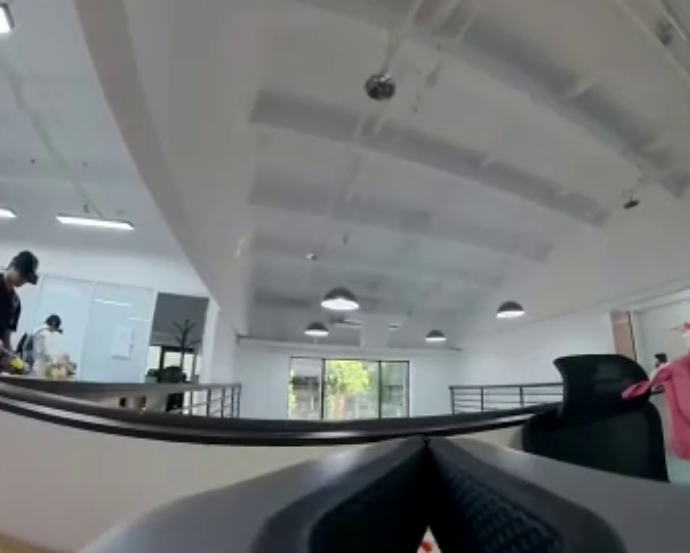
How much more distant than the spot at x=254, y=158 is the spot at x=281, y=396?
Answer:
6.4 ft
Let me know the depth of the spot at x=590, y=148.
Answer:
8.8 ft
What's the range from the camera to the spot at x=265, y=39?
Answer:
7.4 ft
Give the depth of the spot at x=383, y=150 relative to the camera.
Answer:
10.7 ft
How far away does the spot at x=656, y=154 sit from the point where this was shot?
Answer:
7.8 ft
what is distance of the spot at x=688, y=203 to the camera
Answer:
8.5 ft
